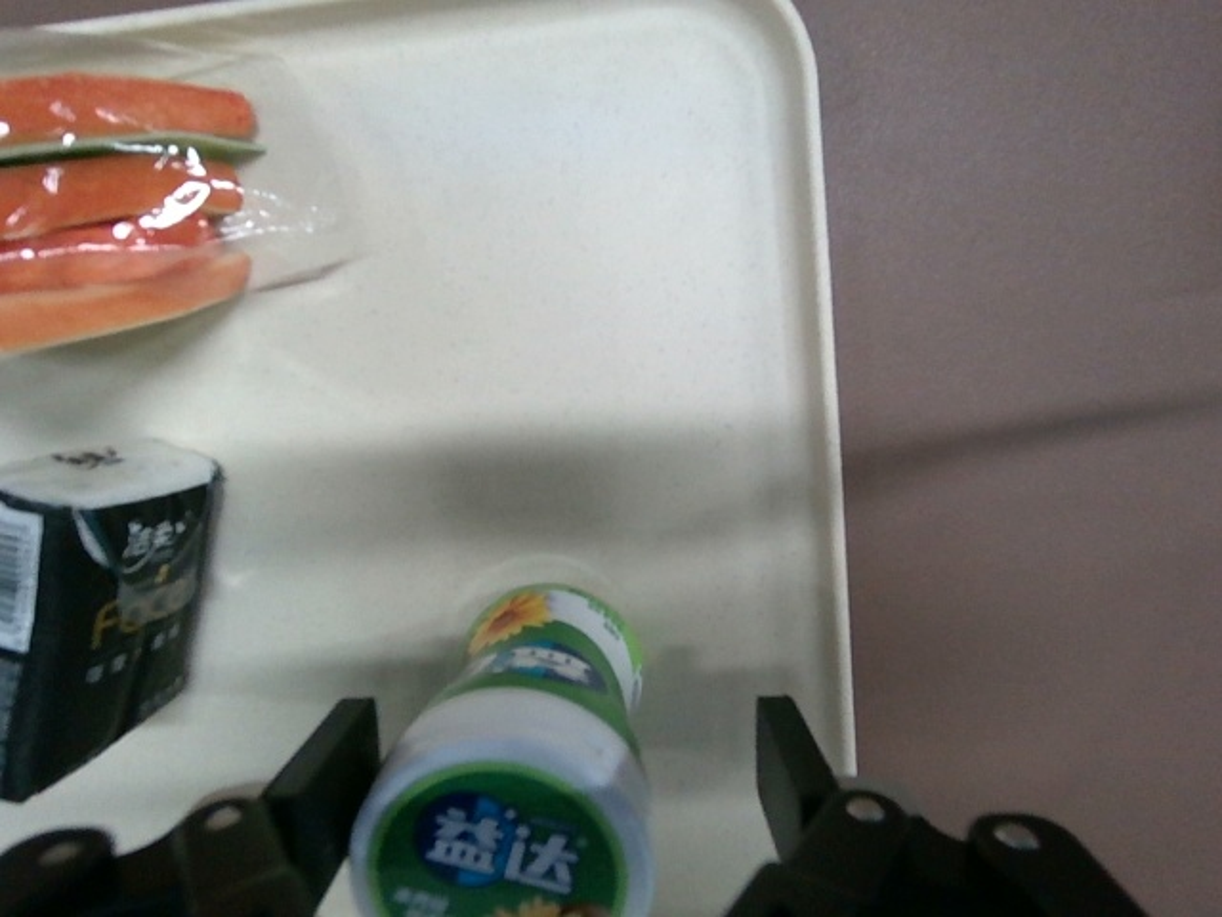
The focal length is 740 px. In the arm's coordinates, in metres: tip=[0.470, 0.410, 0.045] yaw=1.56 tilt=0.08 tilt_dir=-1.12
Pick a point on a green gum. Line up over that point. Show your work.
Green gum: pixel (520, 782)
Going straight down, the gripper lands at: (573, 712)
Error right in the picture ≈ -0.004 m
Error up in the picture ≈ 0.006 m, ignoring height (the point only appears below the landing spot because of the viewpoint)
Picture right, in the arm's axes = (cos(yaw), sin(yaw)) = (cos(1.56), sin(1.56)) = (0.011, 1.000)
Picture up, in the arm's axes = (-sin(yaw), cos(yaw)) = (-1.000, 0.011)
Move = error right * picture right + error up * picture up = -0.004 * (0.011, 1.000) + 0.006 * (-1.000, 0.011) = (-0.006, -0.004) m
New position = tip + move = (0.470, 0.410) + (-0.006, -0.004) = (0.464, 0.406) m
Distance to move = sqrt((-0.006)^2 + (-0.004)^2) = 0.007 m
Lined up already (within 0.02 m)? 0.007 < 0.02, so yes
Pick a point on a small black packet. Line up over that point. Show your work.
Small black packet: pixel (94, 610)
Going straight down, the gripper lands at: (573, 712)
Error right in the picture ≈ -0.109 m
Error up in the picture ≈ 0.020 m
Picture right, in the arm's axes = (cos(yaw), sin(yaw)) = (cos(1.56), sin(1.56)) = (0.011, 1.000)
Picture up, in the arm's axes = (-sin(yaw), cos(yaw)) = (-1.000, 0.011)
Move = error right * picture right + error up * picture up = -0.109 * (0.011, 1.000) + 0.020 * (-1.000, 0.011) = (-0.021, -0.109) m
New position = tip + move = (0.470, 0.410) + (-0.021, -0.109) = (0.449, 0.301) m
Distance to move = sqrt((-0.021)^2 + (-0.109)^2) = 0.111 m
Lined up already (within 0.02 m)? 0.111 >= 0.02, so no
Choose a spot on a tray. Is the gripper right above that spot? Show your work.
Tray: pixel (632, 287)
Going straight down, the gripper lands at: (573, 712)
Error right in the picture ≈ 0.012 m
Error up in the picture ≈ 0.091 m
Picture right, in the arm's axes = (cos(yaw), sin(yaw)) = (cos(1.56), sin(1.56)) = (0.011, 1.000)
Picture up, in the arm's axes = (-sin(yaw), cos(yaw)) = (-1.000, 0.011)
Move = error right * picture right + error up * picture up = 0.012 * (0.011, 1.000) + 0.091 * (-1.000, 0.011) = (-0.091, 0.013) m
New position = tip + move = (0.470, 0.410) + (-0.091, 0.013) = (0.379, 0.423) m
Distance to move = sqrt((-0.091)^2 + 0.013^2) = 0.092 m
Lined up (within 0.02 m)? 0.092 >= 0.02, so no
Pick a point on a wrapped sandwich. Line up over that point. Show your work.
Wrapped sandwich: pixel (125, 201)
Going straight down, the gripper lands at: (573, 712)
Error right in the picture ≈ -0.092 m
Error up in the picture ≈ 0.109 m
Picture right, in the arm's axes = (cos(yaw), sin(yaw)) = (cos(1.56), sin(1.56)) = (0.011, 1.000)
Picture up, in the arm's axes = (-sin(yaw), cos(yaw)) = (-1.000, 0.011)
Move = error right * picture right + error up * picture up = -0.092 * (0.011, 1.000) + 0.109 * (-1.000, 0.011) = (-0.110, -0.091) m
New position = tip + move = (0.470, 0.410) + (-0.110, -0.091) = (0.360, 0.319) m
Distance to move = sqrt((-0.110)^2 + (-0.091)^2) = 0.143 m
Lined up already (within 0.02 m)? 0.143 >= 0.02, so no
